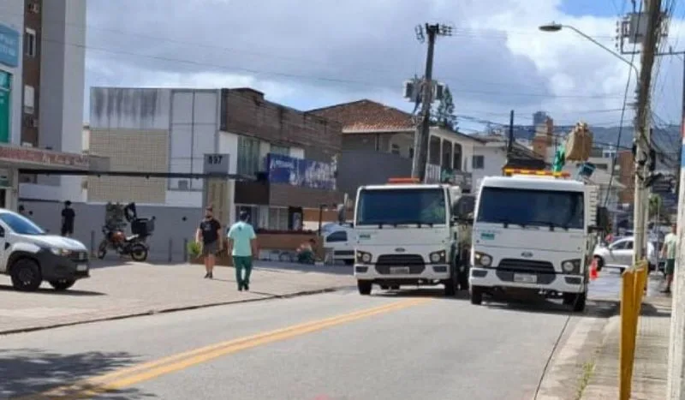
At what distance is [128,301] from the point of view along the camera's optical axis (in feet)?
61.3

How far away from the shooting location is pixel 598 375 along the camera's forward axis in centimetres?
1130

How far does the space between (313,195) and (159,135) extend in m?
9.22

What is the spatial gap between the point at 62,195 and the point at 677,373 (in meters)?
41.3

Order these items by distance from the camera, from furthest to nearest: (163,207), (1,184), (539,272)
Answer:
(163,207) > (1,184) > (539,272)

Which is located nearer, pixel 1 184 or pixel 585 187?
pixel 585 187

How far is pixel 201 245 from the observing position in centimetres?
2830

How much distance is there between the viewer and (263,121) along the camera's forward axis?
44.9 m

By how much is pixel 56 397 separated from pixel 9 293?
37.5 ft

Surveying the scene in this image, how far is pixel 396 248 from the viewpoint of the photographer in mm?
22578

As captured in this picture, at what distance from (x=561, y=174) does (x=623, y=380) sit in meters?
13.7

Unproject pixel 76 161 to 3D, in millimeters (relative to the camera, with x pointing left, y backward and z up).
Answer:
(8858, -32656, 1284)

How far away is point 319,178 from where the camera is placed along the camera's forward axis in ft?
163

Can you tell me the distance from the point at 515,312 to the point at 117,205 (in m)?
24.5

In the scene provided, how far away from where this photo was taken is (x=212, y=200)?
1642 inches

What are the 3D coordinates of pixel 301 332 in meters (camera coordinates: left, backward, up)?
(0.58, -13.93, -1.89)

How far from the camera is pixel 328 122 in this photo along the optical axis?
52656 mm

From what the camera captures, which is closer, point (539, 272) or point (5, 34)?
point (539, 272)

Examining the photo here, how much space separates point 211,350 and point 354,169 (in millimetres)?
46548

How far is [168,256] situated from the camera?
1469 inches

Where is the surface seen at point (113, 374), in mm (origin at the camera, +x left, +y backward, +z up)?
(2286, -9781, -1743)

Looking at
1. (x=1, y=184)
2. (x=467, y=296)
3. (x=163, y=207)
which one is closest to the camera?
(x=467, y=296)
